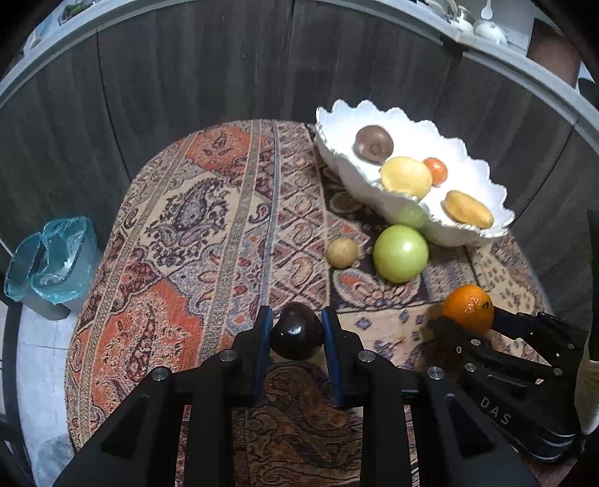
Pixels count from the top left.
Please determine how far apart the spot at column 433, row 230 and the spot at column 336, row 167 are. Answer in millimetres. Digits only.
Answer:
111
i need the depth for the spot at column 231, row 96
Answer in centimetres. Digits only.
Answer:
38.9
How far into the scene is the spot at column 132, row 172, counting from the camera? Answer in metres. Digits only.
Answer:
0.448
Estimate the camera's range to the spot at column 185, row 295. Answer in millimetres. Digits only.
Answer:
159
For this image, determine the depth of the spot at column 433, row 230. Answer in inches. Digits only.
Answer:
6.9
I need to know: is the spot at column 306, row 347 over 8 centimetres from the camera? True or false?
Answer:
true
